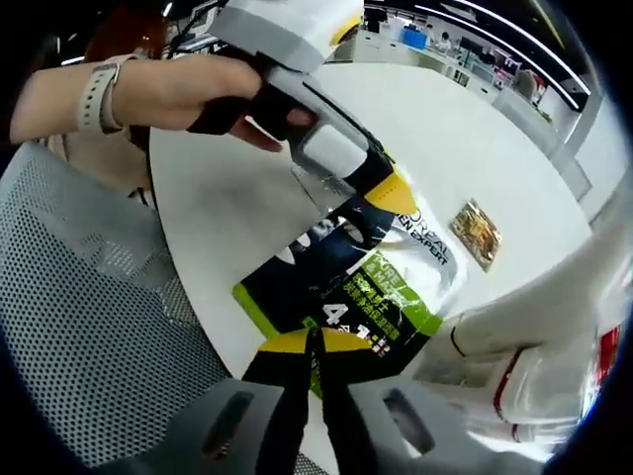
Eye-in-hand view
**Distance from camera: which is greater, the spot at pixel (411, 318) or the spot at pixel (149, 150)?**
spot at pixel (149, 150)

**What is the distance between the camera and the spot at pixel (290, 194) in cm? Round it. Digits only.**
17

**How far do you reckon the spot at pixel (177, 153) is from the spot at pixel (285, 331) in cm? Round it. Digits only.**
24

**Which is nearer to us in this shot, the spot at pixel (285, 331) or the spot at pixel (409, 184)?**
spot at pixel (285, 331)

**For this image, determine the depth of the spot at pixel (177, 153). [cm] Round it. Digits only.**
20

